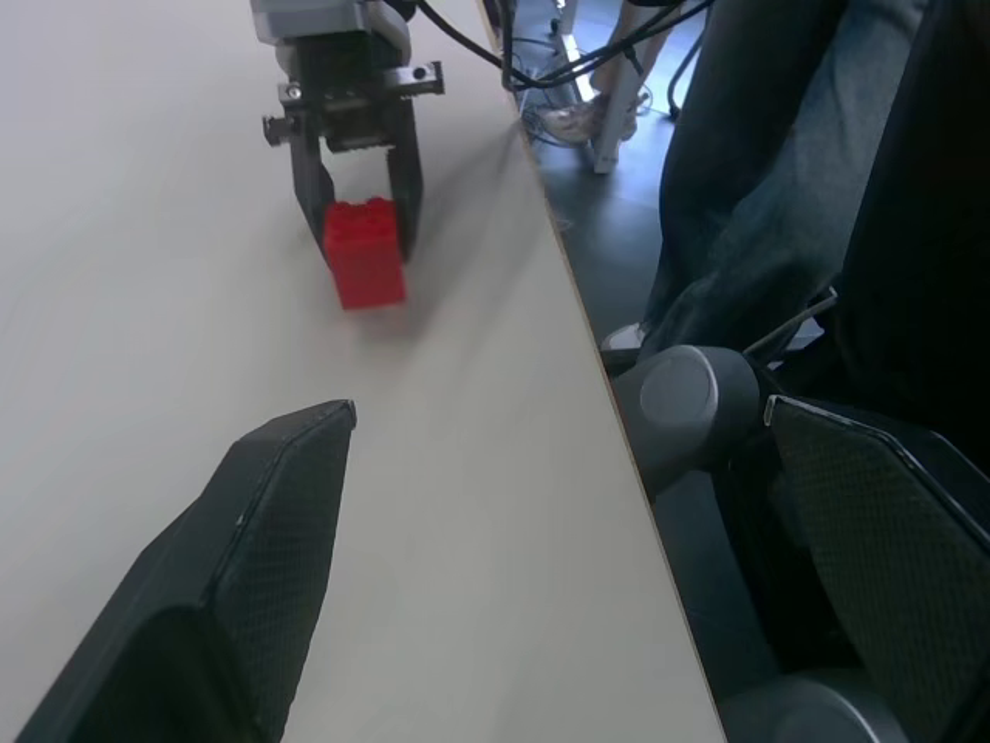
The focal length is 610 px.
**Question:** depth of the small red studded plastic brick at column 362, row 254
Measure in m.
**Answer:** around 0.265 metres

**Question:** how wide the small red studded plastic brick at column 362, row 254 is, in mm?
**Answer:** around 31 millimetres

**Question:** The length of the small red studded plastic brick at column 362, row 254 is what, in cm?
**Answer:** around 4.6 centimetres

